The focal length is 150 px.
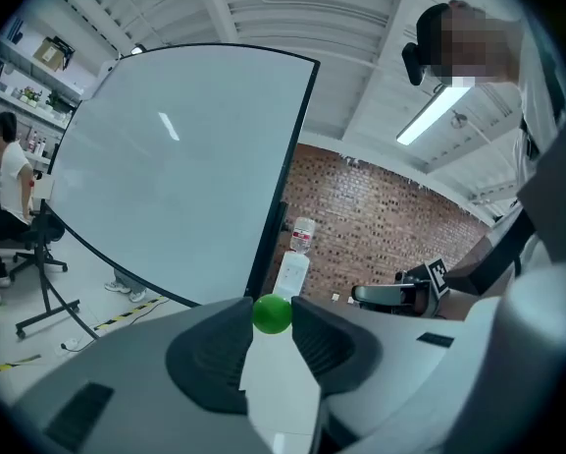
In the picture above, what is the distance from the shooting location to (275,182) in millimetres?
344

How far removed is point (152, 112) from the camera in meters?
0.288

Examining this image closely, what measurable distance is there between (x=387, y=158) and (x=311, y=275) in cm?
230.5

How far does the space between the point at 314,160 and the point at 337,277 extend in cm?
179.4

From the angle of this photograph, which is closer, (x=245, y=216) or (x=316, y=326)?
(x=316, y=326)

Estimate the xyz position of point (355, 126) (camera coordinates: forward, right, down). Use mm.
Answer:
(1807, 1083, -1455)

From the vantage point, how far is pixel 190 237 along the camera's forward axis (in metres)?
0.317

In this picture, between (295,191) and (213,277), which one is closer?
(213,277)

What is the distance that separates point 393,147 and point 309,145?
1509mm

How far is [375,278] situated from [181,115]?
8.754 ft

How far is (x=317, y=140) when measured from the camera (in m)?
2.190

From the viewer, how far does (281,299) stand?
0.363 feet

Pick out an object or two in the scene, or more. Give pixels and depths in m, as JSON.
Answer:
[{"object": "small green magnet", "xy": [272, 313], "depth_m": 0.106}]

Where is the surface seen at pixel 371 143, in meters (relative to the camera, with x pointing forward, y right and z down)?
(2.121, 1.513, -1.381)

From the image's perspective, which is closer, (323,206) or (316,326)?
(316,326)

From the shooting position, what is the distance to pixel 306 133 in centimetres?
220.7

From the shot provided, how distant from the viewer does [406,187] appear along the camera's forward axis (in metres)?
2.079

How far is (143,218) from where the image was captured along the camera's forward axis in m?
0.296
